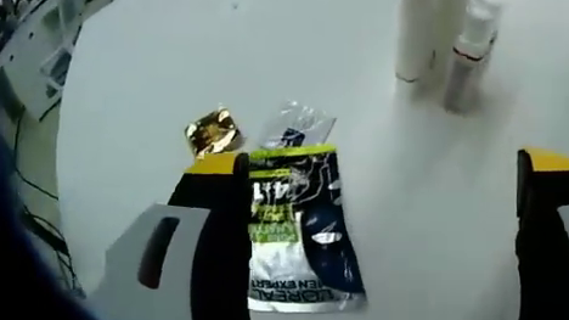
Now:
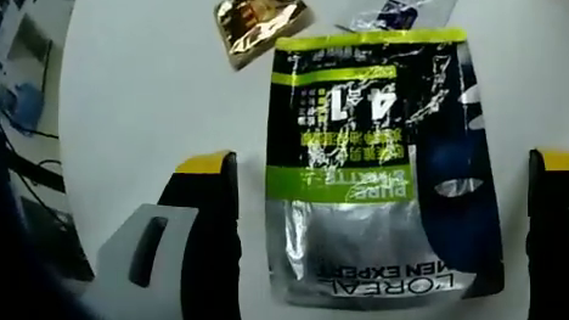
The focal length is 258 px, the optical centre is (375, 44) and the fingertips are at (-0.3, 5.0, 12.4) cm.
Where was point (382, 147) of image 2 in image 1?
[281, 214]
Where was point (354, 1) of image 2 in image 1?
[268, 129]
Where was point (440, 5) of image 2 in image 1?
[320, 129]
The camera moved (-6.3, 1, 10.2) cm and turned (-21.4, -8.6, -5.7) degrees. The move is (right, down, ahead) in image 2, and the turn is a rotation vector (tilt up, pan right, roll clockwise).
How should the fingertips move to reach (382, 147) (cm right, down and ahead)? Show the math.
Same point in image 1: (281, 214)
Lens distortion: too large to triangulate
Estimated depth ≈ 12.0 cm
Right of the camera ≈ 0.3 cm
Down from the camera ≈ 5.1 cm
From the fingertips = (right, down, depth) - fingertips = (0.3, 5.1, 12.0) - (-0.3, 5.0, 12.4) = (0.6, 0.1, -0.4) cm
Between the fingers? yes
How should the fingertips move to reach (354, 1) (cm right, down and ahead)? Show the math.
Same point in image 1: (268, 129)
Lens distortion: too large to triangulate
Estimated depth ≈ 17.2 cm
Right of the camera = (x - centre x) * depth / focal length = (354 - 375) * 17.2 / 258 = -1.4 cm
Down from the camera = (y - centre y) * depth / focal length = (1 - 44) * 17.2 / 258 = -2.9 cm
From the fingertips = (right, down, depth) - fingertips = (-1.4, -2.9, 17.2) - (-0.3, 5.0, 12.4) = (-1.1, -7.9, 4.8) cm
Between the fingers? no
